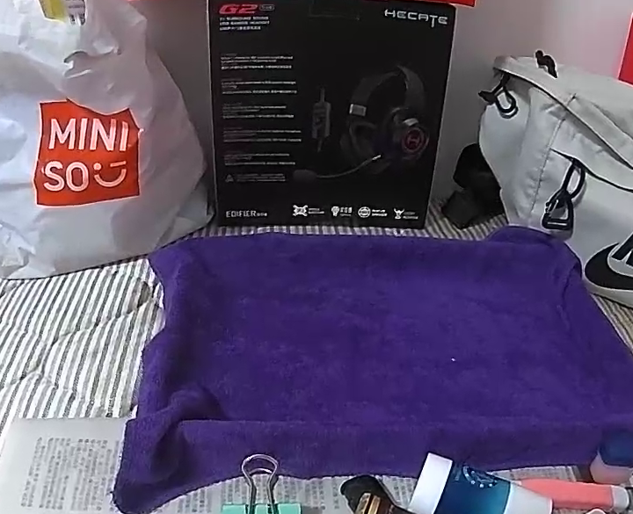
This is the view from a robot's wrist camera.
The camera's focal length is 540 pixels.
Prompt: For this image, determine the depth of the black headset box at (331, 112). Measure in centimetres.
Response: 48.3

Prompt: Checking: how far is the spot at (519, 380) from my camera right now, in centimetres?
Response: 36.4

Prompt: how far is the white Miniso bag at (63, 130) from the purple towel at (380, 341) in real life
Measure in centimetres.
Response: 29.5

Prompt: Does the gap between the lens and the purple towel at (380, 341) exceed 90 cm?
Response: no

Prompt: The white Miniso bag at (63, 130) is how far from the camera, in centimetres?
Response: 38.8

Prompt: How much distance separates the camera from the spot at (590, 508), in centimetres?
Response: 27.3

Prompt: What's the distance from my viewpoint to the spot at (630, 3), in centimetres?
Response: 51.4

